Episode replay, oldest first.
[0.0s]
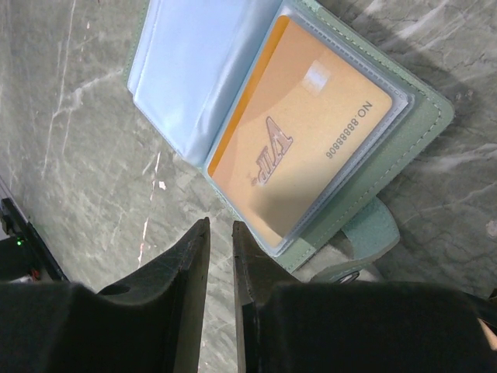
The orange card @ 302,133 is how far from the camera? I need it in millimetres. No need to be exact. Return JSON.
{"answer_mm": 130}
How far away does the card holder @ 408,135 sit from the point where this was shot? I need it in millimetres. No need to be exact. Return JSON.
{"answer_mm": 110}
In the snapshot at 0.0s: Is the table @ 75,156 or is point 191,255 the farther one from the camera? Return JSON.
{"answer": "table @ 75,156"}
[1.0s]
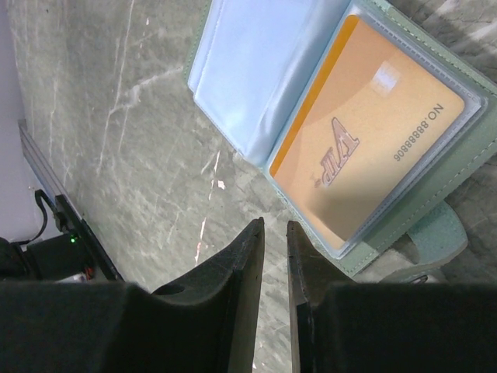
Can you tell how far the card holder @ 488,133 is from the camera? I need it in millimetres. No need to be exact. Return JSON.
{"answer_mm": 96}
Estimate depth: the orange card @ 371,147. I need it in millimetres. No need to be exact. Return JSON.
{"answer_mm": 124}
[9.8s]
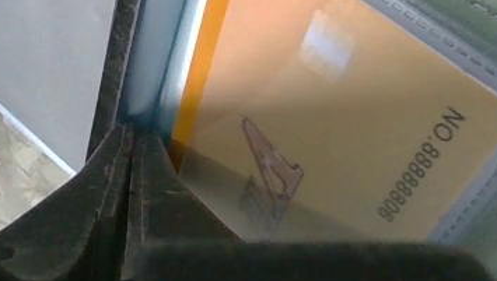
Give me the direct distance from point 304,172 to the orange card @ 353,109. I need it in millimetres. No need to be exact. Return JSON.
{"answer_mm": 17}
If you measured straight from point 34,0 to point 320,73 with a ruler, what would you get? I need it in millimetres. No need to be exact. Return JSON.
{"answer_mm": 75}
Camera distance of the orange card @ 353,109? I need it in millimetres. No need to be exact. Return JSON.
{"answer_mm": 102}
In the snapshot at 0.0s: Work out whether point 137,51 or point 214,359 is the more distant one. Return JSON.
{"answer": "point 214,359"}
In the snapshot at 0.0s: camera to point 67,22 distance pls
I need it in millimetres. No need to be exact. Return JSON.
{"answer_mm": 252}
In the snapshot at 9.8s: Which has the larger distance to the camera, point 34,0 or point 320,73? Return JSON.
{"answer": "point 34,0"}
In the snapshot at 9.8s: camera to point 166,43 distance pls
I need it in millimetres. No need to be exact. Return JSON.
{"answer_mm": 124}
